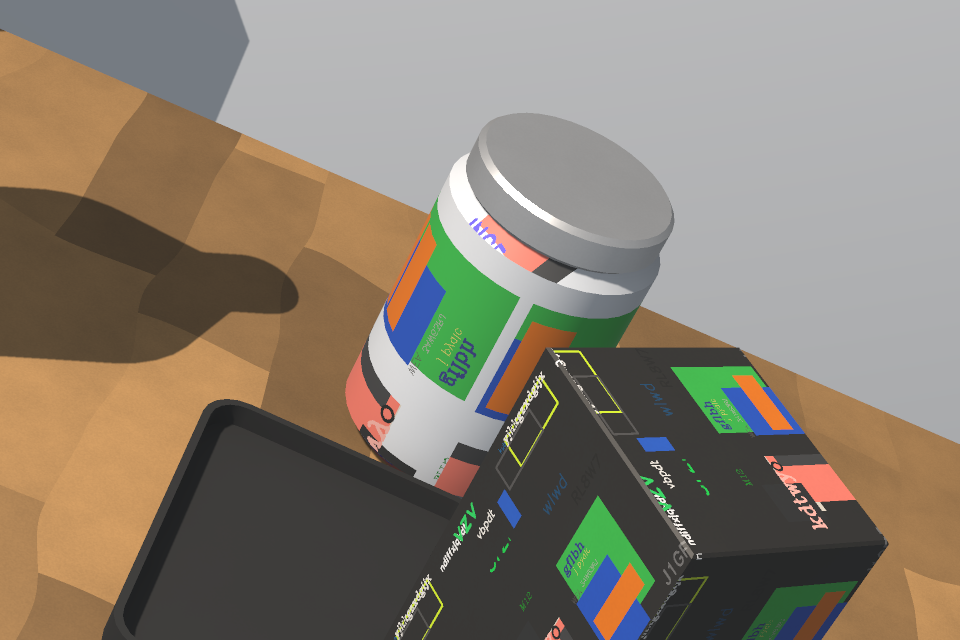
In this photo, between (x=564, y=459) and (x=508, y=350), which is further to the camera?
(x=508, y=350)

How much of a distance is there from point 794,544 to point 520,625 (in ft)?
0.250

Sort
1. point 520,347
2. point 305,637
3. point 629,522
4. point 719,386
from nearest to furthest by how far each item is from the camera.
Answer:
point 629,522 < point 719,386 < point 305,637 < point 520,347

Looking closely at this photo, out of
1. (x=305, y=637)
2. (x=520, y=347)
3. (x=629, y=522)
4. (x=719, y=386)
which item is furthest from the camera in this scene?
(x=520, y=347)

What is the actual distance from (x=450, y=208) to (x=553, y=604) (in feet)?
0.794

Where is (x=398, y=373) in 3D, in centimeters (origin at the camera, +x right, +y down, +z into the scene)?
(-2.9, 1.9, 80.1)

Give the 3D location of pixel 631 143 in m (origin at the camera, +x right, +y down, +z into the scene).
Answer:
(0.069, -0.080, 1.024)

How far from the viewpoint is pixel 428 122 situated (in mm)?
1029

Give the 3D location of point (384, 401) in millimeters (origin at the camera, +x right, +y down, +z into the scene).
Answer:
(-34, 29, 808)

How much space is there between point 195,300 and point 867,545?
364 millimetres

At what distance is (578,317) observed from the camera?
771 mm

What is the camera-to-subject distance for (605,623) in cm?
54.7

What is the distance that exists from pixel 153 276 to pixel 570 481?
0.334 m

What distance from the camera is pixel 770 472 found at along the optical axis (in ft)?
1.846

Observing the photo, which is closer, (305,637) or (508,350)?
(305,637)

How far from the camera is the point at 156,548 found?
0.732 meters

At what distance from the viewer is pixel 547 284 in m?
0.761

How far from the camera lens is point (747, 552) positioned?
53.3cm

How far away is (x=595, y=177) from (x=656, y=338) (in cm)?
19.3

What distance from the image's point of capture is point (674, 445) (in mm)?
554

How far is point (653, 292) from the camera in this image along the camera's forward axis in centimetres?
106.5

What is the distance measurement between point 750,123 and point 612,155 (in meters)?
0.222
